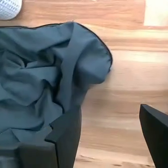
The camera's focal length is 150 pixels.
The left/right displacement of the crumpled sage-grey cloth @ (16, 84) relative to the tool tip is 10.5 centimetres to the left.
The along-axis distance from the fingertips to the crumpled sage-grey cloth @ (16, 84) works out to 6.6 centimetres.
